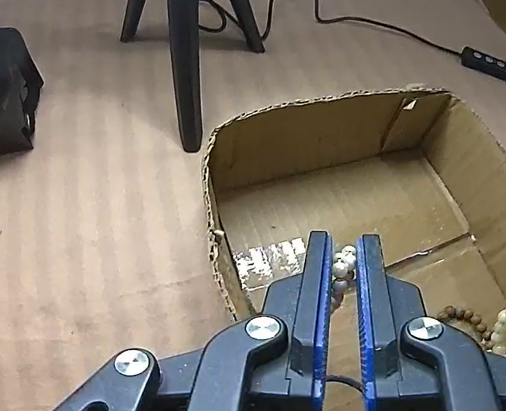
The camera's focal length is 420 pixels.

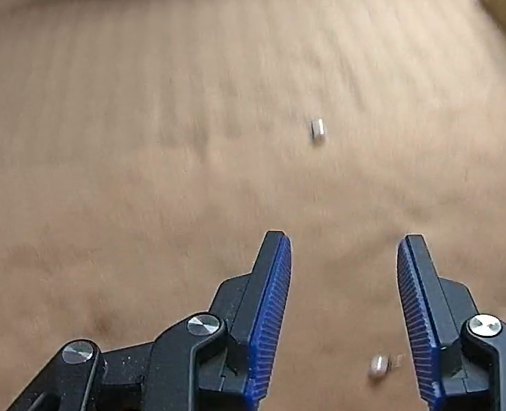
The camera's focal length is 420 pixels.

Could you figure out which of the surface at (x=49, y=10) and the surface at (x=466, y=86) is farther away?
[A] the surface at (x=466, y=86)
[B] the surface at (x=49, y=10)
[B] the surface at (x=49, y=10)
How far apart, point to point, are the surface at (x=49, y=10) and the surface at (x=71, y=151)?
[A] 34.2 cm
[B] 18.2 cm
[B] 18.2 cm
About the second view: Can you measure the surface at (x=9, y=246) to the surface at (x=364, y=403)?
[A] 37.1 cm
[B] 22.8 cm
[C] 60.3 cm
[B] 22.8 cm
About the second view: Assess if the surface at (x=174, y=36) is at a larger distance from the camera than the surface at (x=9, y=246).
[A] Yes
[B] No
[A] Yes
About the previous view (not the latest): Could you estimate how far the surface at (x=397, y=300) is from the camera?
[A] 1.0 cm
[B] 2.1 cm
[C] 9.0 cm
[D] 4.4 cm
[C] 9.0 cm
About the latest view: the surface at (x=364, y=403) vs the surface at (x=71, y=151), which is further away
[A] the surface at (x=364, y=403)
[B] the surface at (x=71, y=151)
[B] the surface at (x=71, y=151)
